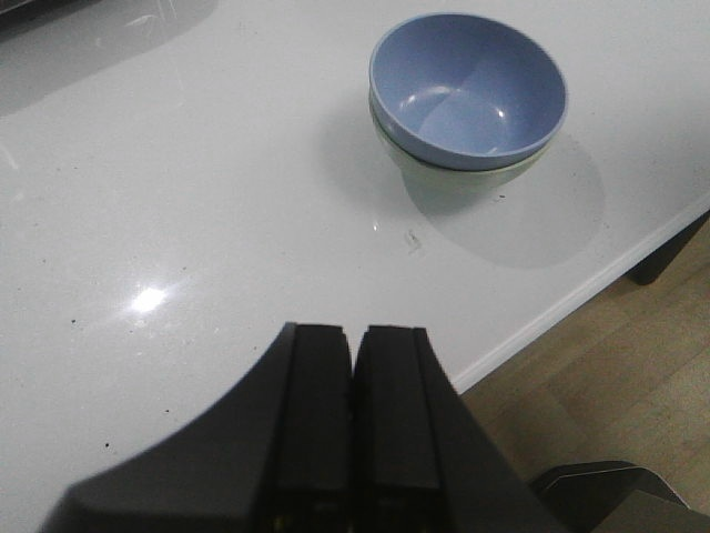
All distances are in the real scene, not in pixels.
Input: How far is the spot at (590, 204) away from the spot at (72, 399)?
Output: about 36.8 cm
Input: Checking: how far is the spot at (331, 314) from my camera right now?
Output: about 35.8 cm
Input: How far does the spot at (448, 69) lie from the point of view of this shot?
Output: about 42.0 cm
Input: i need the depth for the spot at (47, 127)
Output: about 44.7 cm
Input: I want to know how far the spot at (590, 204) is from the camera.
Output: about 39.3 cm
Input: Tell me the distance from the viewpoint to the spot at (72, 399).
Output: about 33.6 cm
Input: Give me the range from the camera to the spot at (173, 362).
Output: about 34.5 cm
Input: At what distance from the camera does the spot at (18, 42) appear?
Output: about 49.9 cm
